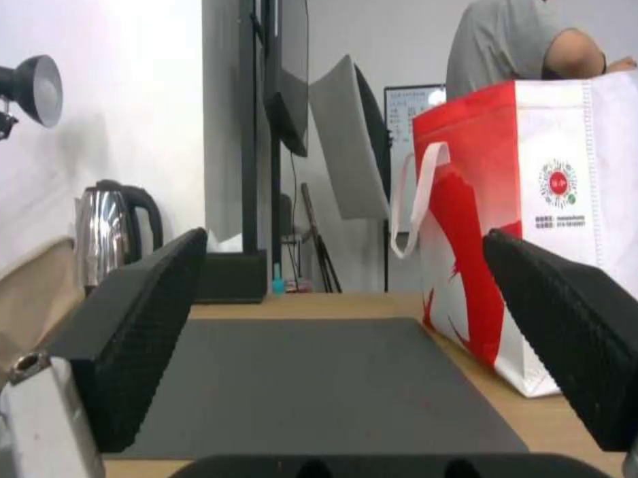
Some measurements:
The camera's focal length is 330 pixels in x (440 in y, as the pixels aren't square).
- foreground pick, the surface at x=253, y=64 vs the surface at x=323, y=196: surface at x=253, y=64
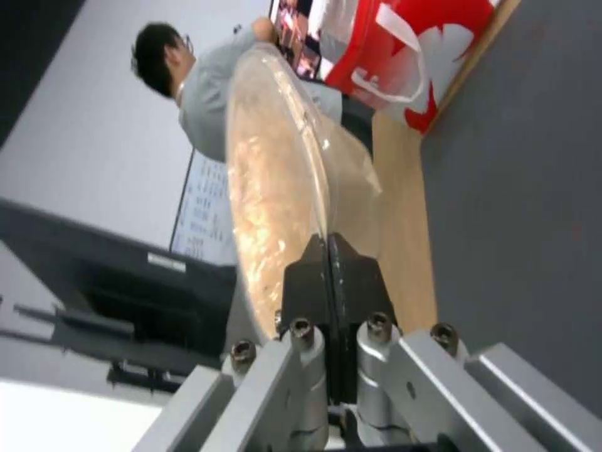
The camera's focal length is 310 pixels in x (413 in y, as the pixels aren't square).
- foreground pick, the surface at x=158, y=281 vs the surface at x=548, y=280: surface at x=548, y=280
